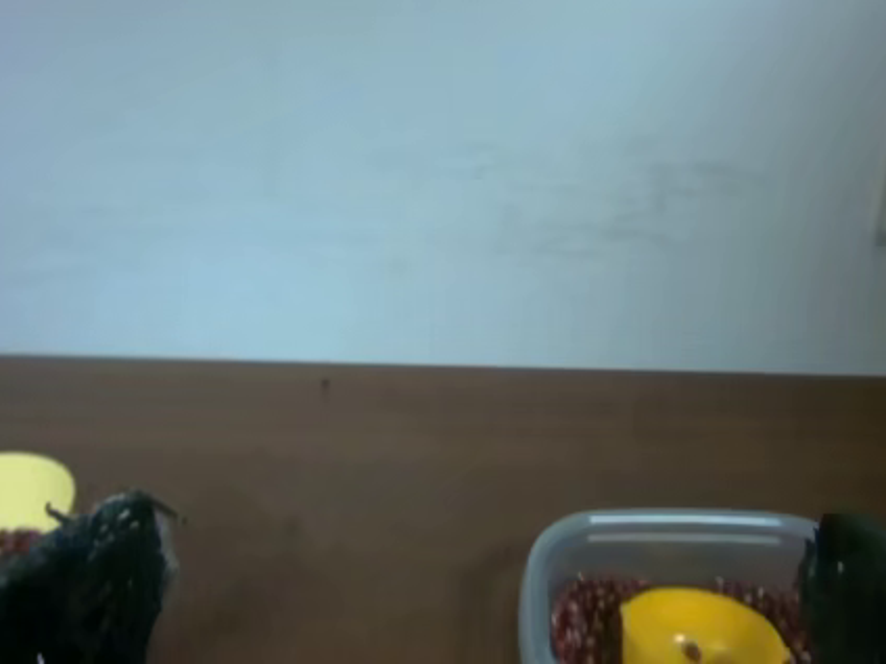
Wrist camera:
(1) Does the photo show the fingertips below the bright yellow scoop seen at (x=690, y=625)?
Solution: No.
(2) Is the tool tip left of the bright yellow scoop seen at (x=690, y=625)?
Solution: Yes.
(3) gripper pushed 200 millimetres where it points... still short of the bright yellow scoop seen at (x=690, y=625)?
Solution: No.
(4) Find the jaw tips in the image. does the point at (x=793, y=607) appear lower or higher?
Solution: Lower.
